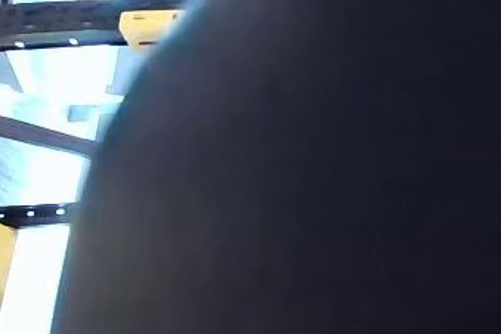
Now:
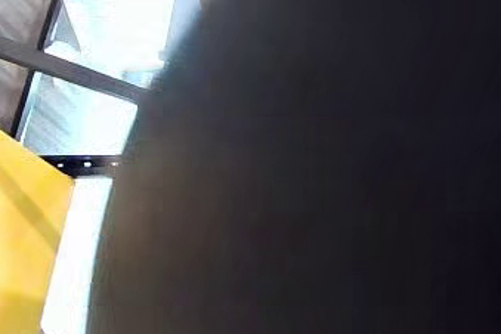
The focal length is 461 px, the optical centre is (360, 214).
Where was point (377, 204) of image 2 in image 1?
out of view
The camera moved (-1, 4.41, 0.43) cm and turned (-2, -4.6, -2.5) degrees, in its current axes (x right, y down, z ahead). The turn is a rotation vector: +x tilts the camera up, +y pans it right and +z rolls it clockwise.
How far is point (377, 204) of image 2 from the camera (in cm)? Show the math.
In image 1: out of view, so can't triangulate
Depth by eye ≈ 5.3 cm
